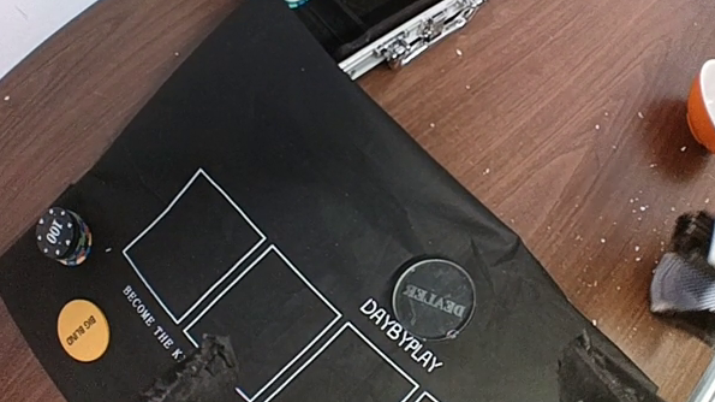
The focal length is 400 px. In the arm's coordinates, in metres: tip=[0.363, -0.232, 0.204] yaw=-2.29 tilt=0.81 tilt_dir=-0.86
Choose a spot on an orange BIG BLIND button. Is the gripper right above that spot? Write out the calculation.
Orange BIG BLIND button: pixel (82, 325)
Spot straight below the gripper: (363, 329)
Error right in the image ≈ -0.221 m
Error up in the image ≈ -0.021 m
Image right, in the arm's axes = (cos(yaw), sin(yaw)) = (cos(-2.29), sin(-2.29)) = (-0.659, -0.752)
Image up, in the arm's axes = (-sin(yaw), cos(yaw)) = (0.752, -0.659)
Move = error right · image right + error up · image up = -0.221 · (-0.659, -0.752) + (-0.021) · (0.752, -0.659) = (0.130, 0.180) m
Target = tip + move = (0.363, -0.232) + (0.130, 0.180) = (0.493, -0.052) m
Distance to move = √(0.130² + 0.180²) = 0.222 m
Lined up (within 0.02 m)? 0.222 ≥ 0.02, so no
